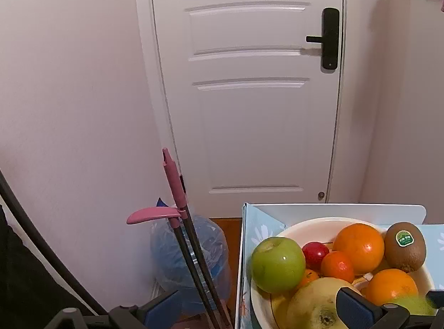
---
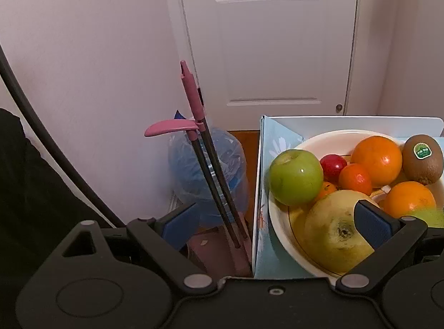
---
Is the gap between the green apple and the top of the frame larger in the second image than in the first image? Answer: no
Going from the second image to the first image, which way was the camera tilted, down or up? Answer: up
